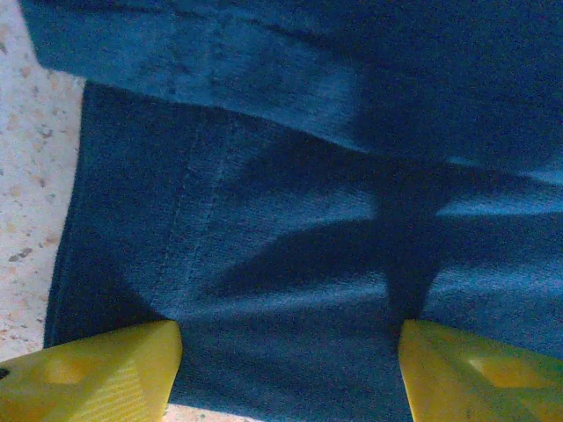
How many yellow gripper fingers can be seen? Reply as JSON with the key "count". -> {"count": 2}
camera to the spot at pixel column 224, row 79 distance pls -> 6.5 centimetres
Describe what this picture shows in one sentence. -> Dark blue fabric with stitched seams lies on a pale speckled surface, with two yellow gripper fingers reaching in from the bottom corners.
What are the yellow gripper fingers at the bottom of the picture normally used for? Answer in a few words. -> Grasping and holding objects
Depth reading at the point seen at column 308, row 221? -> 7.9 centimetres
